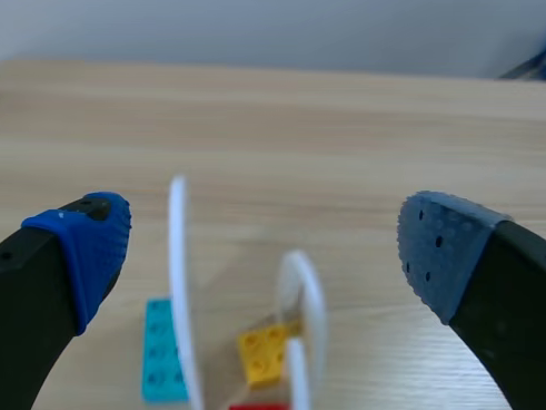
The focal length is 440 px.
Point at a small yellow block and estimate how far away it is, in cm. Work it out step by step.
Position in the image: (262, 345)
Opposite edges: (260, 328), (273, 384)
Span in the image = √((273 − 260)² + (384 − 328)²) = 57 px
Actual span ≈ 3.4 cm
Distance from the camera = focal length × actual span ÷ span in the image = 440 × 3.4 ÷ 57 = 26.2 cm
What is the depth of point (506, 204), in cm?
37.6
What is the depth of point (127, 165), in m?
0.40
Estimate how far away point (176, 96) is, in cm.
46.5
